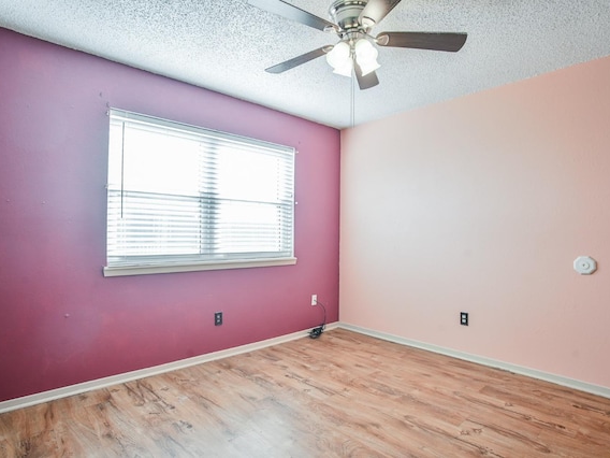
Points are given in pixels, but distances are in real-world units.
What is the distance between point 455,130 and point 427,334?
6.38 ft

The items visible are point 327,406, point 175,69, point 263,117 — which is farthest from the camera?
point 263,117

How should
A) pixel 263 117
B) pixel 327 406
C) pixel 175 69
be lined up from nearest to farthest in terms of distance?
pixel 327 406 < pixel 175 69 < pixel 263 117

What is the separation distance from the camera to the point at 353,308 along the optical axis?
13.1ft

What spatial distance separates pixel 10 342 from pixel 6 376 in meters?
0.21

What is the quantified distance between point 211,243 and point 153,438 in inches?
61.1

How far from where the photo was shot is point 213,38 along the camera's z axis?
224cm

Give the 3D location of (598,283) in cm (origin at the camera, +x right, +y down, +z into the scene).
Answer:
(206, 38, 235)

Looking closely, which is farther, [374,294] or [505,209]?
[374,294]

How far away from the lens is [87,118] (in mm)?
2467

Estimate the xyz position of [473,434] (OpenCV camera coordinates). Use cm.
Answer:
(92, 113, 186)

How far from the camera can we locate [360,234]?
3931 mm

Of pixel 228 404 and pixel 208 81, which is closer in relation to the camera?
pixel 228 404

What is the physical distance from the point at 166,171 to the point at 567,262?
10.3 ft

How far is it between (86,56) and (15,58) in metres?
0.40

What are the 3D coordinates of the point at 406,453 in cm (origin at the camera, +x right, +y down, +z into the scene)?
(51, 112, 171)

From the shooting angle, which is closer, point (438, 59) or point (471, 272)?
point (438, 59)

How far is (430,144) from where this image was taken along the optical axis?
3.32m

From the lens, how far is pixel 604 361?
2309mm

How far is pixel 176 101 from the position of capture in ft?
9.43

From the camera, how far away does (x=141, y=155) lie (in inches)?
106

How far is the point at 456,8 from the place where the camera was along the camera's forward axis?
1.88m

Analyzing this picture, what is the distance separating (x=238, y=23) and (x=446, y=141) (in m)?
2.10
